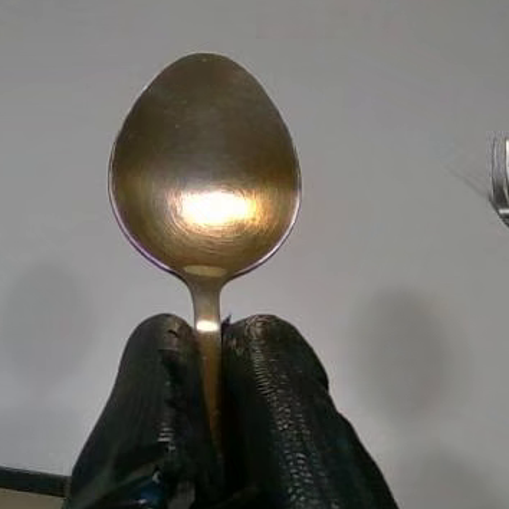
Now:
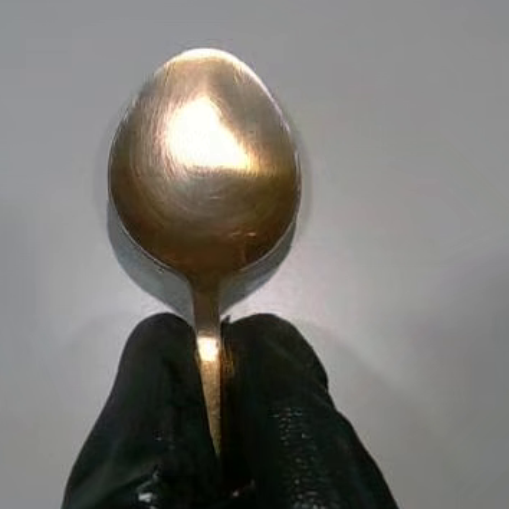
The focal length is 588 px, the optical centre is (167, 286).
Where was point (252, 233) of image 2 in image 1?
moved
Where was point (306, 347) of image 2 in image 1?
on the gripper
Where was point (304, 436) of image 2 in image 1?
on the gripper
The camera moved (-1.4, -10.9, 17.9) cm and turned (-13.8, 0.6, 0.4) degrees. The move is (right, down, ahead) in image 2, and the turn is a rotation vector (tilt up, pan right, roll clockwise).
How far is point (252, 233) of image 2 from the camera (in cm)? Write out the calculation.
Same point in image 1: it moved, so can't triangulate
Depth by eye ~ 11.1 cm
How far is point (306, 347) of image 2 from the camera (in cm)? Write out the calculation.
Same point in image 1: it moves with the camera, so can't triangulate
Depth by eye ~ 9.1 cm
